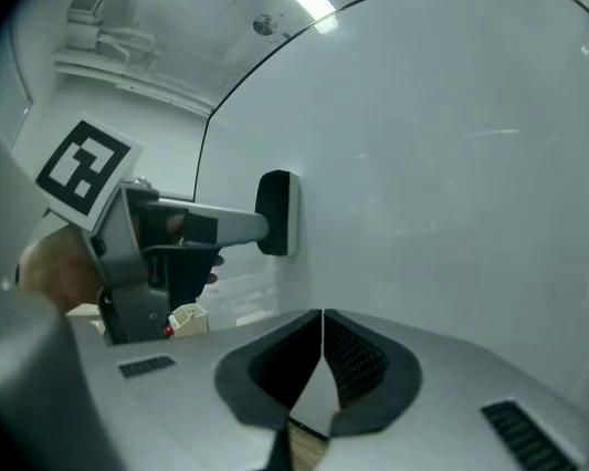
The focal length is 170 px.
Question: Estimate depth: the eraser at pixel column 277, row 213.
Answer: Approximately 20.3 cm.

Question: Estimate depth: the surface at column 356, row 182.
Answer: Approximately 16.1 cm.

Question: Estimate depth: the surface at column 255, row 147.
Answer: Approximately 30.0 cm.

